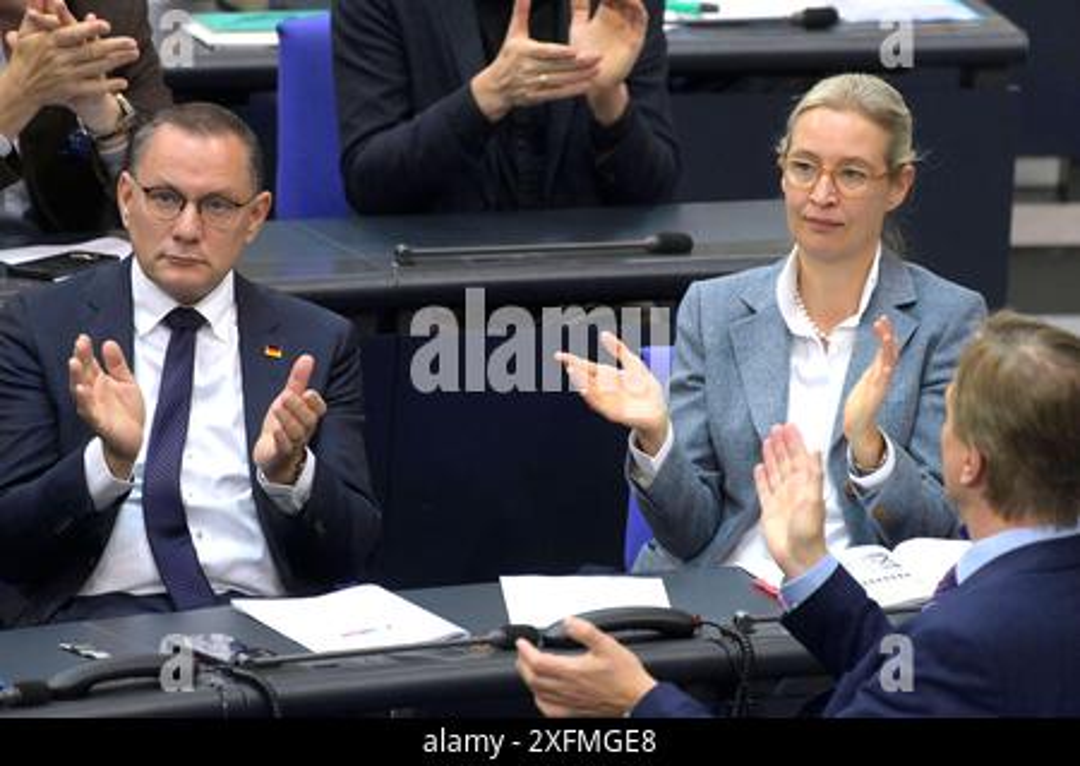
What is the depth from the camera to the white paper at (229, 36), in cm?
1328.9
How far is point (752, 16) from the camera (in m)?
13.38
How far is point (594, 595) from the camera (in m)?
8.41
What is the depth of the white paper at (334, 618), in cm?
815.6
